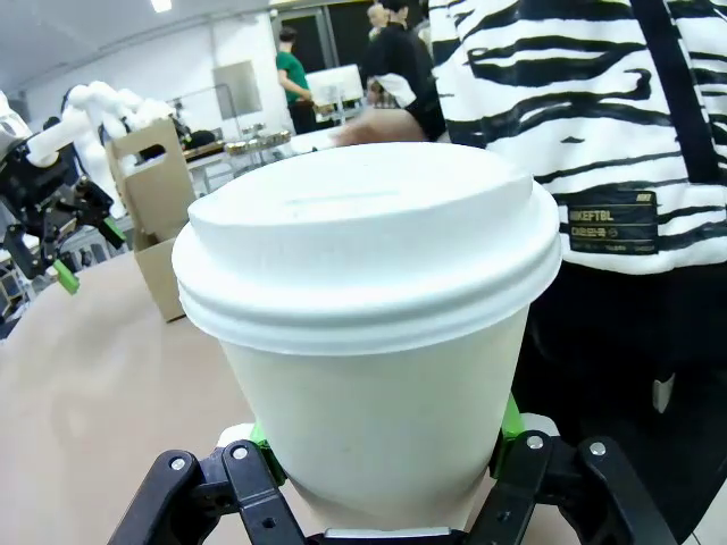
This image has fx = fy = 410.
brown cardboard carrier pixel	(155, 209)
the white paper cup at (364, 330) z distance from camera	0.059 metres.
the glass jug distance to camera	Glass jug not found.
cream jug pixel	Not found.
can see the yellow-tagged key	Nope.
